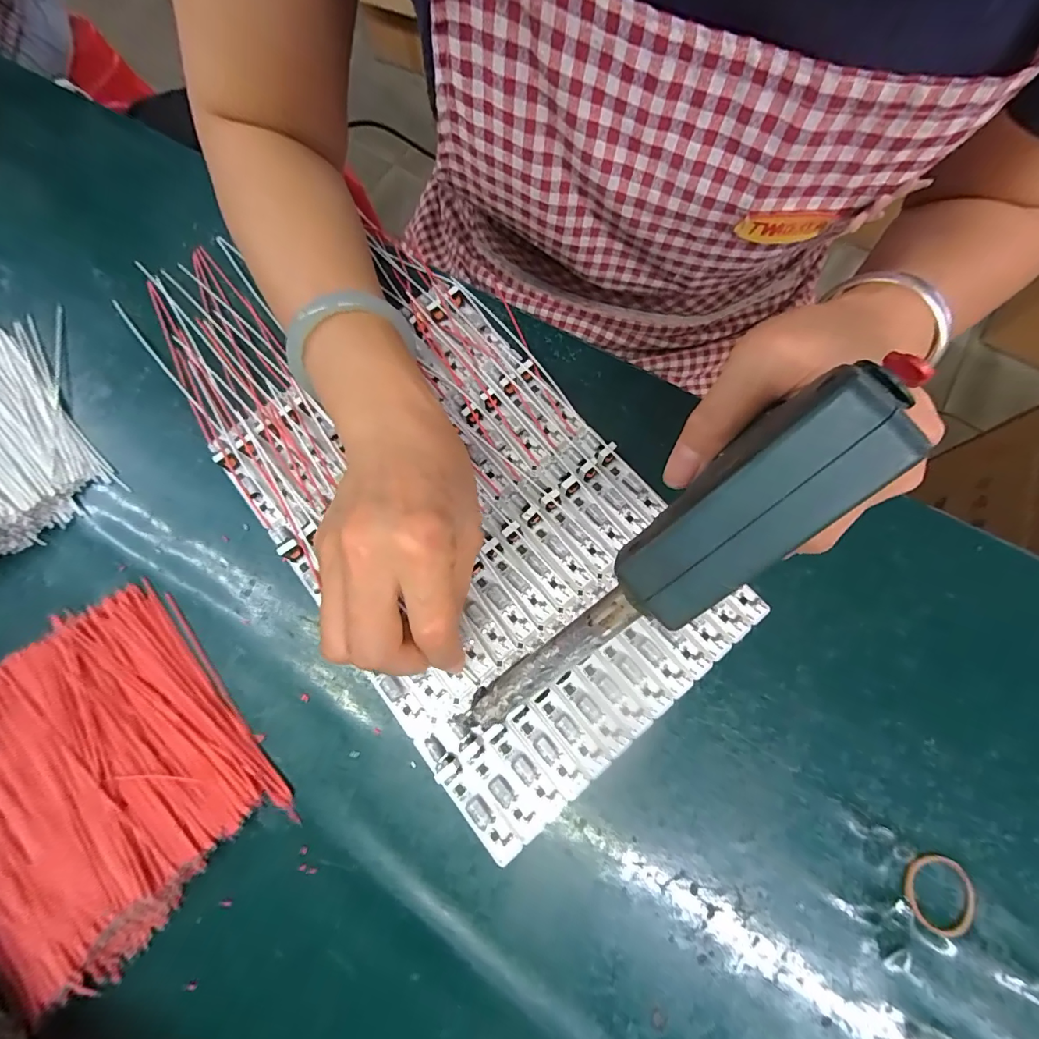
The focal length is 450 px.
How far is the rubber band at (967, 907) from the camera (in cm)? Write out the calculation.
Edges: (939, 853), (939, 937)
True span: about 3.9 cm
Span in pixels = 937 - 853 = 84 px
Depth = focal length * true span / span in pixels = 450 * 3.9 / 84 = 20.9 cm
